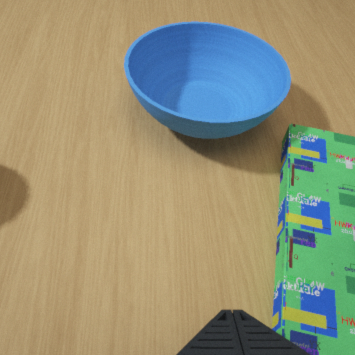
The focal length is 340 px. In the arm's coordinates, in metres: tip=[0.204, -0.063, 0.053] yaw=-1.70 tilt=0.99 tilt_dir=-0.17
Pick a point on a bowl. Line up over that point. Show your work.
Bowl: pixel (206, 78)
Spot straight below the gripper: (221, 336)
Gap right in the picture ≈ -0.004 m
Gap up in the picture ≈ 0.215 m
Picture right, in the arm's axes = (cos(yaw), sin(yaw)) = (cos(-1.70), sin(-1.70)) = (-0.129, -0.992)
Picture up, in the arm's axes = (-sin(yaw), cos(yaw)) = (0.992, -0.129)
Move = gap right × picture right + gap up × picture up = -0.004 × (-0.129, -0.992) + 0.215 × (0.992, -0.129) = (0.214, -0.024) m
Target = tip + move = (0.204, -0.063) + (0.214, -0.024) = (0.418, -0.087) m
Length of the move = √(0.214² + (-0.024)²) = 0.215 m
Already lined up (within 0.02 m)? 0.215 ≥ 0.02, so no
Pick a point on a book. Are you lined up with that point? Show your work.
Book: pixel (340, 255)
Spot straight below the gripper: (221, 336)
Gap right in the picture ≈ 0.068 m
Gap up in the picture ≈ 0.039 m
Picture right, in the arm's axes = (cos(yaw), sin(yaw)) = (cos(-1.70), sin(-1.70)) = (-0.129, -0.992)
Picture up, in the arm's axes = (-sin(yaw), cos(yaw)) = (0.992, -0.129)
Move = gap right × picture right + gap up × picture up = 0.068 × (-0.129, -0.992) + 0.039 × (0.992, -0.129) = (0.030, -0.072) m
Target = tip + move = (0.204, -0.063) + (0.030, -0.072) = (0.234, -0.135) m
Length of the move = √(0.030² + (-0.072)²) = 0.078 m
Lined up (within 0.02 m)? 0.078 ≥ 0.02, so no
